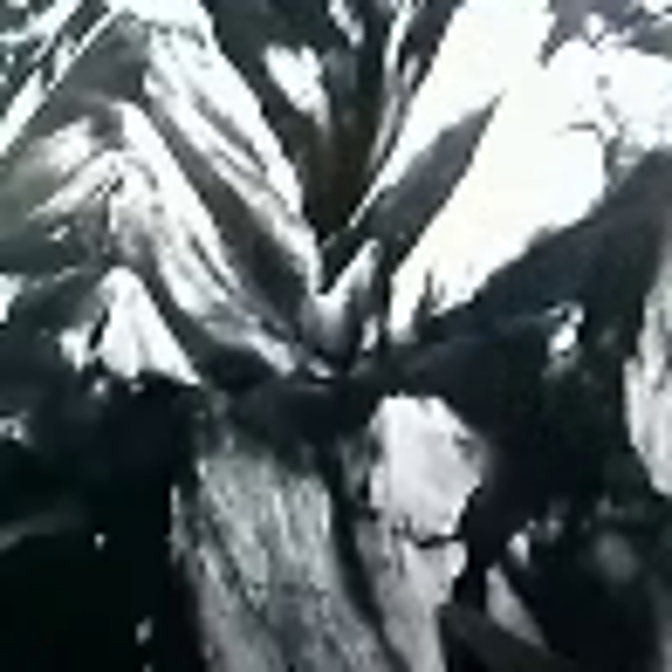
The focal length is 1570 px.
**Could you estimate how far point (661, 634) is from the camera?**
The camera is 374 mm from point (661, 634).

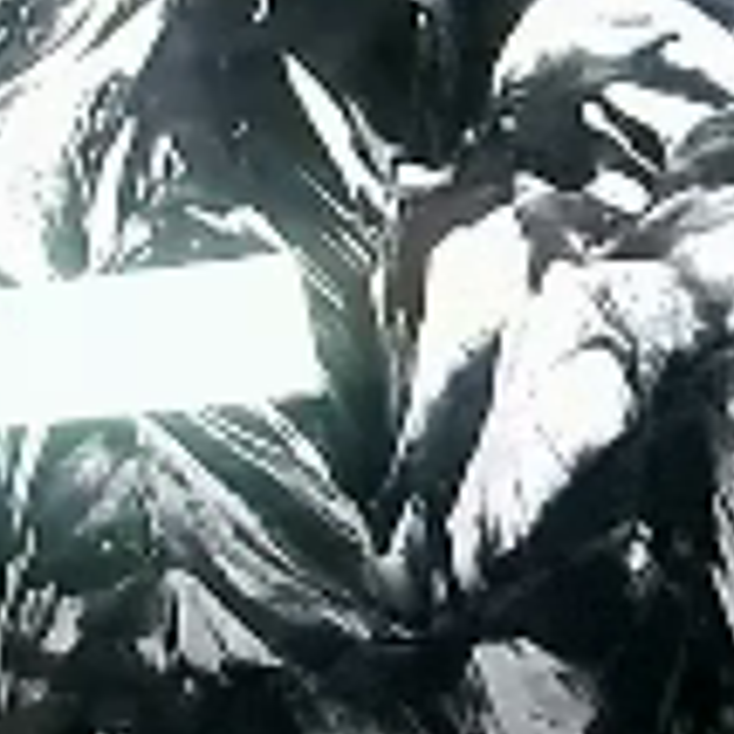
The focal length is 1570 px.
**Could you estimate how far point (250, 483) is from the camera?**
The camera is 326 mm from point (250, 483).

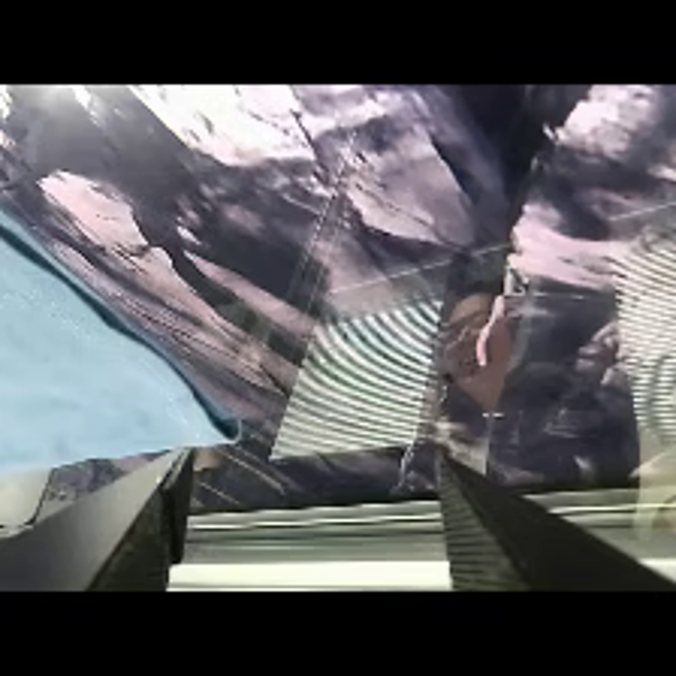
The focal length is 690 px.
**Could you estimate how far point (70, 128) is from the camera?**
The camera is 189 mm from point (70, 128).

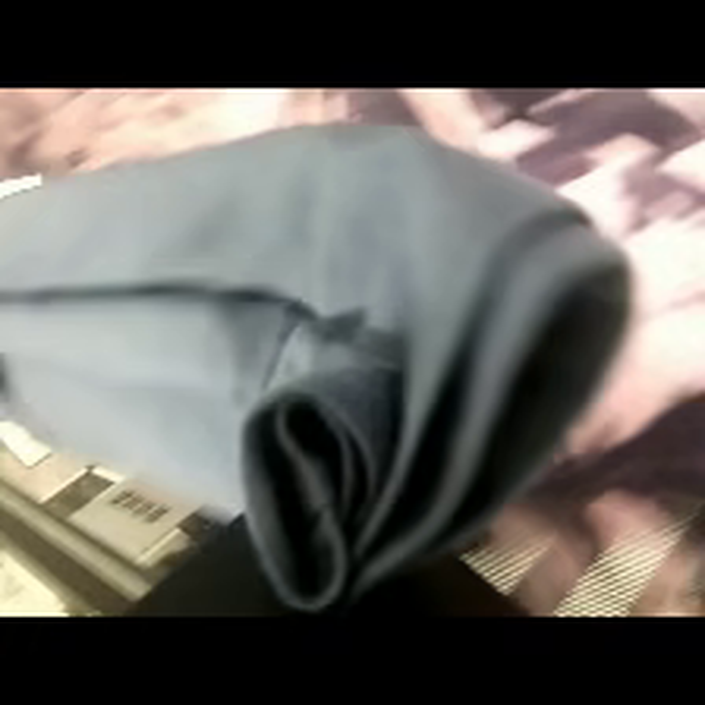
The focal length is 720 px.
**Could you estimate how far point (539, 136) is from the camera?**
The camera is 140 mm from point (539, 136).

